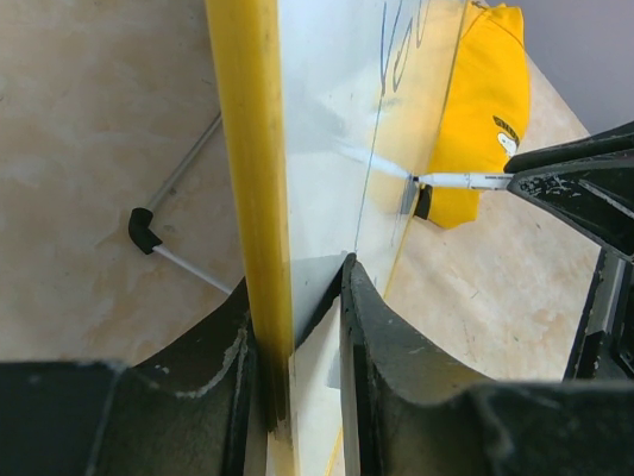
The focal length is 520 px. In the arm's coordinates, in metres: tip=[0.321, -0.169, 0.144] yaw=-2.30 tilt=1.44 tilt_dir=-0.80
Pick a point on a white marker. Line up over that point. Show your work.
White marker: pixel (479, 181)
Where the gripper would land: (305, 275)
Gap right in the picture ≈ 0.142 m
Gap up in the picture ≈ 0.110 m
Picture right, in the arm's axes = (cos(yaw), sin(yaw)) = (cos(-2.30), sin(-2.30)) = (-0.666, -0.746)
Picture up, in the arm's axes = (-sin(yaw), cos(yaw)) = (0.746, -0.666)
Move = gap right × picture right + gap up × picture up = 0.142 × (-0.666, -0.746) + 0.110 × (0.746, -0.666) = (-0.013, -0.179) m
New position = tip + move = (0.321, -0.169) + (-0.013, -0.179) = (0.308, -0.348) m
Length of the move = √((-0.013)² + (-0.179)²) = 0.179 m
Lined up to begin with (within 0.02 m)? 0.179 ≥ 0.02, so no
